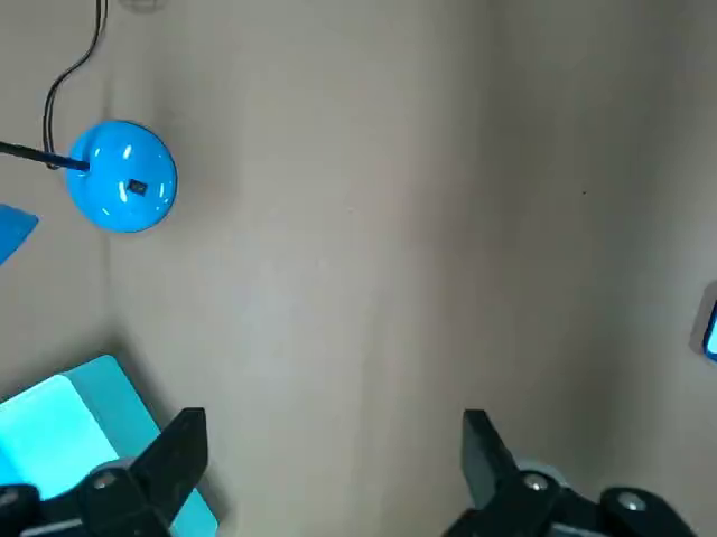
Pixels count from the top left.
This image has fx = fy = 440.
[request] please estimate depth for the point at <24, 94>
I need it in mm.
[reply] 553 millimeters.
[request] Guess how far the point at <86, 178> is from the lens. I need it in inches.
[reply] It's about 21.4 inches away.
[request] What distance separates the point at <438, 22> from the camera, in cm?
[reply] About 52.6 centimeters.
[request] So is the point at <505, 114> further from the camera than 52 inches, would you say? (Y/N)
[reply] N
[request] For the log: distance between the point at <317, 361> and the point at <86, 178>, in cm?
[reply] I'd say 37.9 centimeters.
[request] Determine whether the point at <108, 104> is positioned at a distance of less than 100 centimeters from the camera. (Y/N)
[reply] Y
